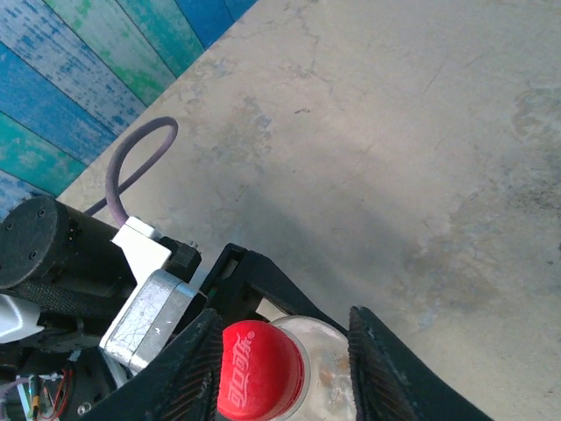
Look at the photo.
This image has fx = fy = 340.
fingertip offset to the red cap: left by 7 millimeters, then down by 21 millimeters, then back by 1 millimeter
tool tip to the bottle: 22 millimeters
